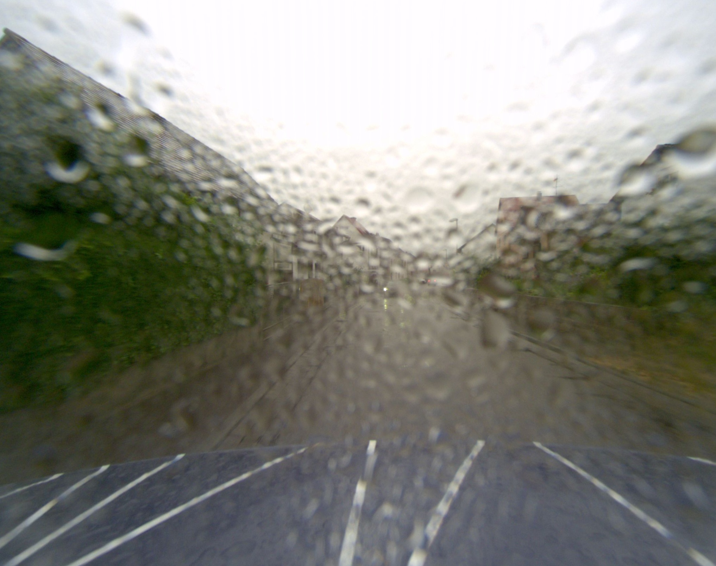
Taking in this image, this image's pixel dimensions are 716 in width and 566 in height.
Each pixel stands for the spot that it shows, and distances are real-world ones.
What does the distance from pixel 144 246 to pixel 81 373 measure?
1.84 m

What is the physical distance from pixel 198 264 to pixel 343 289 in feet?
62.0

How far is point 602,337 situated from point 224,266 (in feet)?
27.4

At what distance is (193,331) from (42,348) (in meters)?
2.17

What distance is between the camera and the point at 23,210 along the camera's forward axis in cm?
317

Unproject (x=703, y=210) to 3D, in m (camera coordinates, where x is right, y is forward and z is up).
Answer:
(15.05, 13.13, 3.15)

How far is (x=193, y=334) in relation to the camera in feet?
16.7

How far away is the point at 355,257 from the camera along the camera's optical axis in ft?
148

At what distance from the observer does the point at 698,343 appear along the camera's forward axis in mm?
5553

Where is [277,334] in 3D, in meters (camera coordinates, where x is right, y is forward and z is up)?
(-2.23, 9.11, -1.44)

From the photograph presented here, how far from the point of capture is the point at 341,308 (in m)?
18.2

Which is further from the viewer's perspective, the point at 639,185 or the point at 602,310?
the point at 639,185

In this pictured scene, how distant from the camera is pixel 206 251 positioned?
5.78m

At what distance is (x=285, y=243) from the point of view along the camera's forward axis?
18.7 m

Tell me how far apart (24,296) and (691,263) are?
395 inches

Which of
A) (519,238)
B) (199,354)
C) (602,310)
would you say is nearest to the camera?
(199,354)

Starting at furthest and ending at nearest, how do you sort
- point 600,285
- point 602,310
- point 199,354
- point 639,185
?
point 639,185
point 600,285
point 602,310
point 199,354

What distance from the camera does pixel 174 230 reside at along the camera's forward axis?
511 centimetres

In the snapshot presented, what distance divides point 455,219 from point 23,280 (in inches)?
1009

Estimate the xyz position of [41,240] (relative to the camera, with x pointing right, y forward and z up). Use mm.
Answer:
(-3144, 3364, 425)

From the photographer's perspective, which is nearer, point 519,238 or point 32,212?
point 32,212

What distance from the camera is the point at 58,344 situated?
3.01 metres

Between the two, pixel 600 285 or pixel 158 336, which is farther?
pixel 600 285
